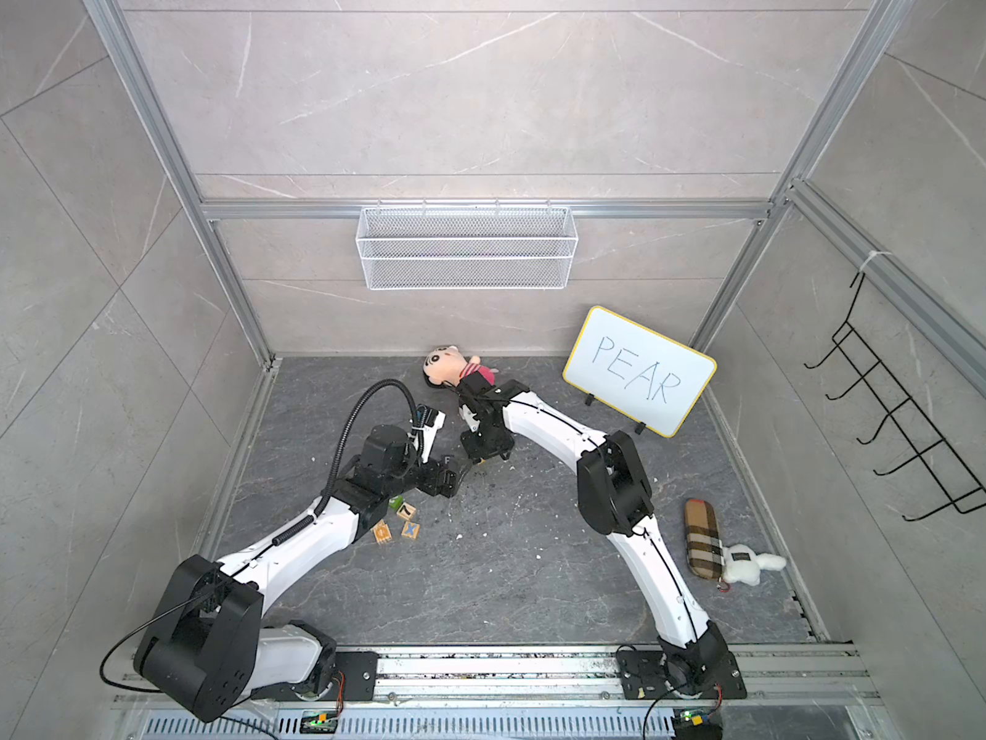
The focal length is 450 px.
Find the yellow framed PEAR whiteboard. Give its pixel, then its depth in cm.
(660, 383), 101.9 cm
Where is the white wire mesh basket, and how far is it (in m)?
(535, 257), 0.897 m
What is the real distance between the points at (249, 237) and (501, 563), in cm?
88.6
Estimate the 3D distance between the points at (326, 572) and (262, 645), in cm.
36.3
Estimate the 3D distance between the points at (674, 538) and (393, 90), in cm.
99.5
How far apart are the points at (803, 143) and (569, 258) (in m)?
0.474
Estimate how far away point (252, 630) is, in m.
0.432
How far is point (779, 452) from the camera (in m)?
0.977
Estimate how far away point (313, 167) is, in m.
0.884
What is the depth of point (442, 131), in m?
0.833
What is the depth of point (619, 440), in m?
0.642
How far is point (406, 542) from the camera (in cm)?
90.0
